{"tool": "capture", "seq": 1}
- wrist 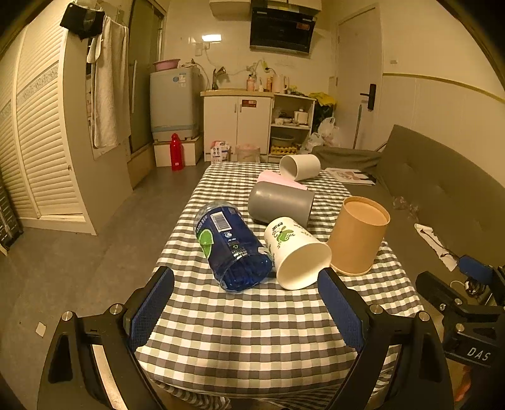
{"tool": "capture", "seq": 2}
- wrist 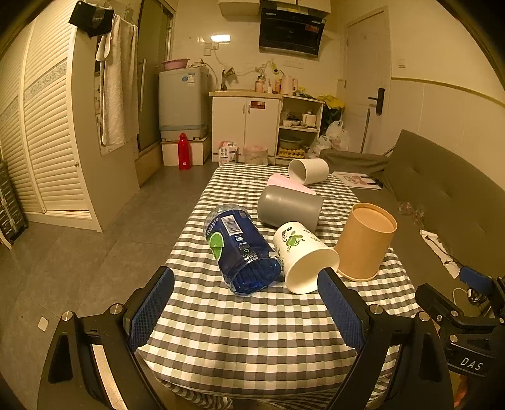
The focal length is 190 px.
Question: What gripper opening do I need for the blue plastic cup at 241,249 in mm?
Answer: 60 mm

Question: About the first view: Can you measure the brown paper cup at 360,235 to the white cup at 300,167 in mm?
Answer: 293 mm

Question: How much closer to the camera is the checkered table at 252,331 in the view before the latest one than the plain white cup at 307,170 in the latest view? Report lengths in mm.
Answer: 283 mm

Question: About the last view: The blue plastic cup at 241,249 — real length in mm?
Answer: 122 mm

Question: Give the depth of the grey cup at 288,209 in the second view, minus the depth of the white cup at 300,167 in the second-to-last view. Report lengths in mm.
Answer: -168 mm

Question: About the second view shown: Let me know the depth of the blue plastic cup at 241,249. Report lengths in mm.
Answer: 203 mm

